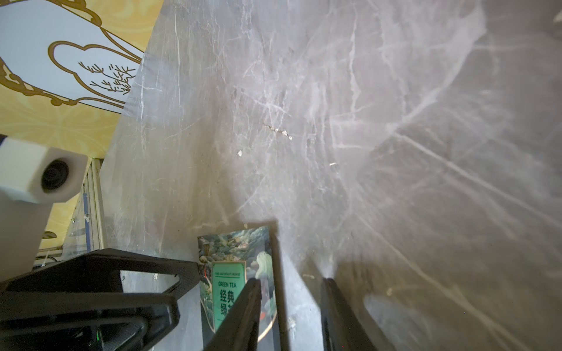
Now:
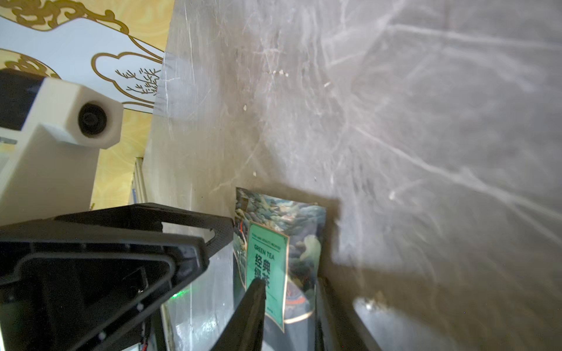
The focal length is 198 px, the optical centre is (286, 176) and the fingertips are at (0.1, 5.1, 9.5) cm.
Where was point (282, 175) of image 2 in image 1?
[277, 237]
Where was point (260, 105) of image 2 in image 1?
[258, 157]
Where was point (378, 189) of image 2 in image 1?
[376, 281]
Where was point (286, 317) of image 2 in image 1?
out of view
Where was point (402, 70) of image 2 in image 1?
[406, 179]
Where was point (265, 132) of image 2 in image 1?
[261, 187]
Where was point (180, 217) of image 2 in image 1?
[143, 264]
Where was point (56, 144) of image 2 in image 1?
[10, 201]
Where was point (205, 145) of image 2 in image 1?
[187, 175]
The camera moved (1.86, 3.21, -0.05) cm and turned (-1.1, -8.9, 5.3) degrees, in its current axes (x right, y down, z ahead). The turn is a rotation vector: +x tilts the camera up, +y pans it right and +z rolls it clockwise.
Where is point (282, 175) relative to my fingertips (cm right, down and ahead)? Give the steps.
In image 1: (277, 237)
Lens distortion: small
Without the rotation = (277, 237) rotated by (1.1, 8.9, -5.3) degrees = (313, 232)
Parallax in y = 232 - 175 = 57 px
Pixels from centre = 232 - 176 = 56 px
Depth = (focal length * move down - pixels from centre * move ahead) / parallax = (198 * 3.21 - 56 * (-0.05)) / 57 = (635.58 - (-2.8)) / 57 = 638.38 / 57 = 11.2 cm
Right of the camera = (x - centre x) * depth / focal length = (282 - 286) * 11.2 / 198 = -0.2 cm
Down from the camera = (y - centre y) * depth / focal length = (175 - 176) * 11.2 / 198 = -0.1 cm
Offset = (right, down, depth) - fingertips = (-0.2, -0.1, 11.2) - (0.1, 5.1, 9.5) = (-0.3, -5.2, 1.7) cm
Between the fingers? no
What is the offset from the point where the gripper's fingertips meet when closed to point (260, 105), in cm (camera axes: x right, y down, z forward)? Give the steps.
In image 1: (258, 157)
Lens distortion: small
Without the rotation = (258, 157) rotated by (1.1, 8.9, -5.3) degrees = (287, 155)
Parallax in y = 155 - 105 = 50 px
Pixels from centre = 155 - 176 = -21 px
Depth = (focal length * move down - pixels from centre * move ahead) / parallax = (198 * 3.21 - (-21) * (-0.05)) / 50 = (635.58 - 1.05) / 50 = 634.53 / 50 = 12.7 cm
Right of the camera: about -1.7 cm
Down from the camera: about -4.3 cm
Offset = (right, down, depth) - fingertips = (-1.7, -4.3, 12.7) - (0.1, 5.1, 9.5) = (-1.8, -9.4, 3.2) cm
Between the fingers? no
